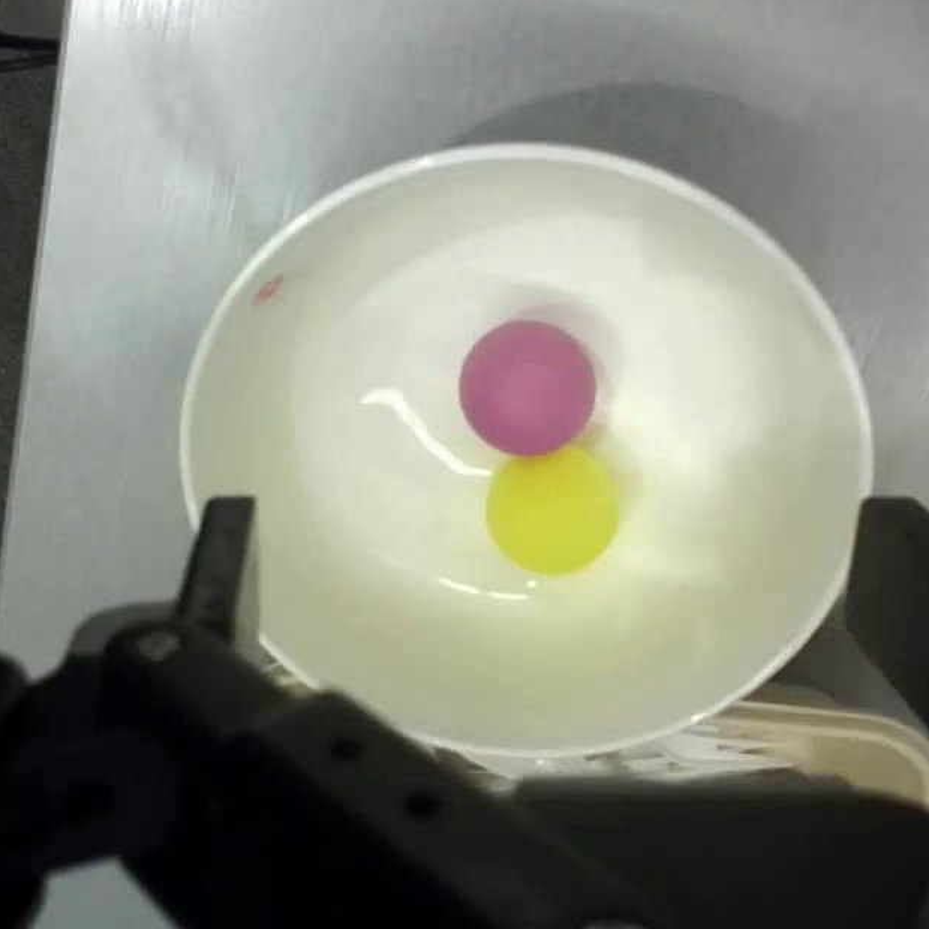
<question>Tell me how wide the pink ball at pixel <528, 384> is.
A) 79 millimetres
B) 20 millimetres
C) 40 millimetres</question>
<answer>C</answer>
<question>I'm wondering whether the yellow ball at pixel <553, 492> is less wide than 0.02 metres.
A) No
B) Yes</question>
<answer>A</answer>
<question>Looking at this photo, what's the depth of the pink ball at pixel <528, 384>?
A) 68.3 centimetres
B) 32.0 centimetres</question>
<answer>B</answer>
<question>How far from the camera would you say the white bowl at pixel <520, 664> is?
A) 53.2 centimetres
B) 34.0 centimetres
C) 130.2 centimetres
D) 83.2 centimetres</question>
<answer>B</answer>
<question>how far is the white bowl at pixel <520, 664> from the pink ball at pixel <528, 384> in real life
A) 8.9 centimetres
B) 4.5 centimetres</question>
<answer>A</answer>
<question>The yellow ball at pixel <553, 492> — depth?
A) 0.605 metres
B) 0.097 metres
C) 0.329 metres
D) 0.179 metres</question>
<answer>C</answer>
